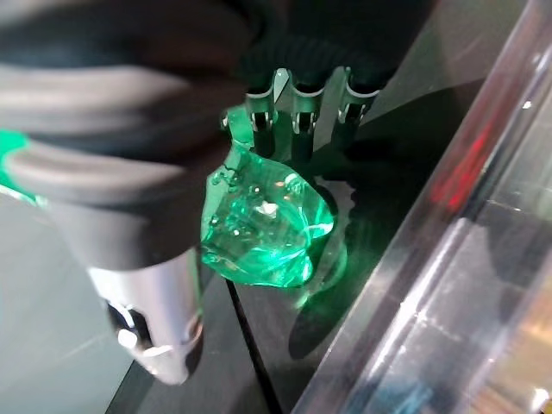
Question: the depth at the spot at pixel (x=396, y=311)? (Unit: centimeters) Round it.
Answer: 12cm from the camera.

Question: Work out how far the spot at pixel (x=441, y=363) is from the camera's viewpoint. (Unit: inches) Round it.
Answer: It's 4in away.

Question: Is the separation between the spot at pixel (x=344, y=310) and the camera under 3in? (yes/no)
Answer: No.

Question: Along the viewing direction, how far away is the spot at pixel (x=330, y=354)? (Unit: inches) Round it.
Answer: It's about 5in away.

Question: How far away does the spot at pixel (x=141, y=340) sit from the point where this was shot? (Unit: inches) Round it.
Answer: The depth is 3in.

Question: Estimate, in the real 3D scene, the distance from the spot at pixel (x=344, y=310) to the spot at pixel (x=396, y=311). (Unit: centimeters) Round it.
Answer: Roughly 3cm.

